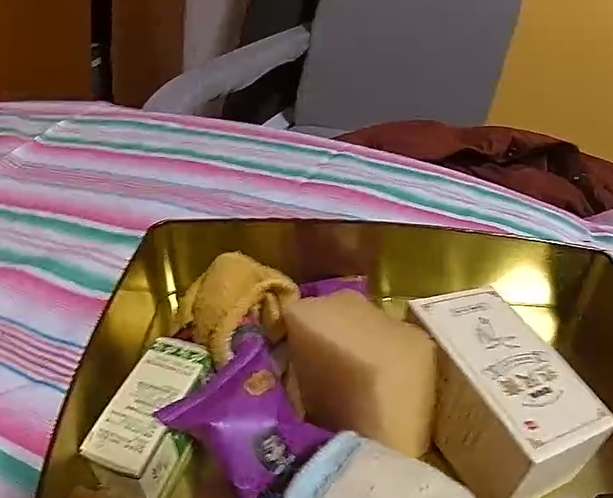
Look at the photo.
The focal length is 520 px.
Query: Give me the depth of the surface at <511, 443>. Give it in cm. No need to be exact.
Result: 17 cm
Query: What's the camera's distance to the surface at <68, 70> in cm? No need to be exact.
Result: 100 cm
Query: please estimate depth for the surface at <34, 295>
Give it in cm. No need to be exact.
Result: 31 cm
Query: Please determine how far apart the surface at <296, 403> and the surface at <34, 295> are. Give it in cm. No need to be exact.
Result: 21 cm
Query: Find the distance between the surface at <418, 65> and the camera. Give it in cm. No need to be exact.
Result: 91 cm
Query: the camera and the surface at <88, 83> less than 200 cm apart?
Result: yes
